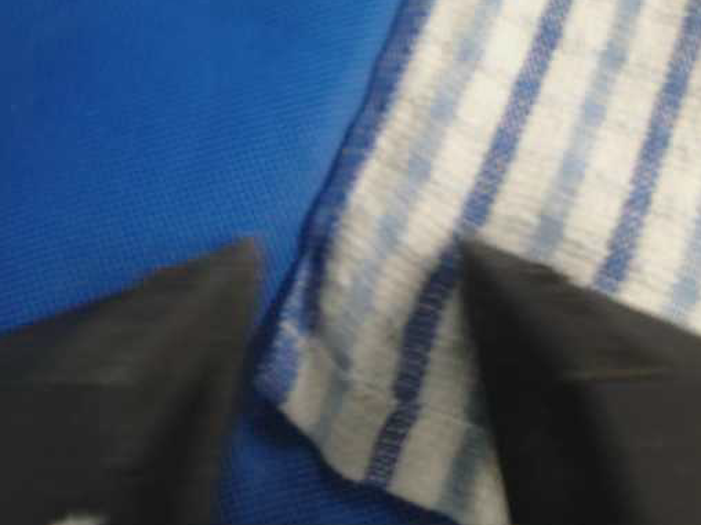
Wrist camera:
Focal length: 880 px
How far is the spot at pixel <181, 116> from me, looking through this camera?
163 millimetres
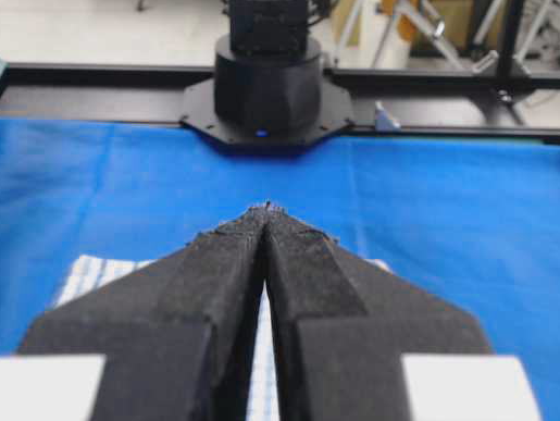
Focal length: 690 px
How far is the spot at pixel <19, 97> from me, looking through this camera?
884 millimetres
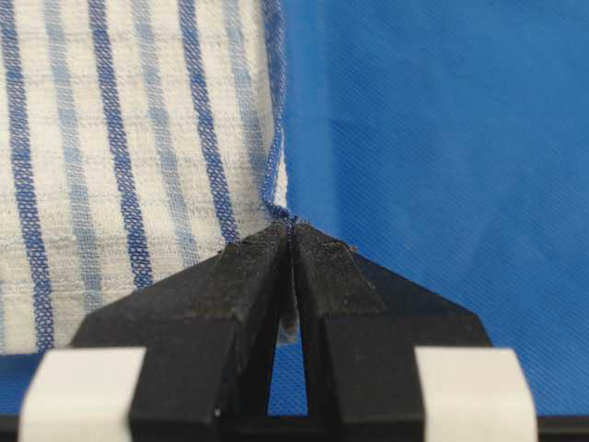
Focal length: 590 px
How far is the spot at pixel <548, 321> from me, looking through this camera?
191 millimetres
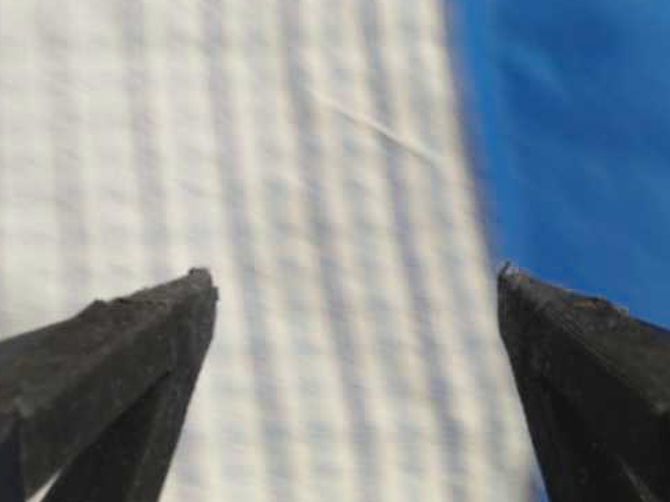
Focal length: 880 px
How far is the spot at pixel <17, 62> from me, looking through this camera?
304 millimetres
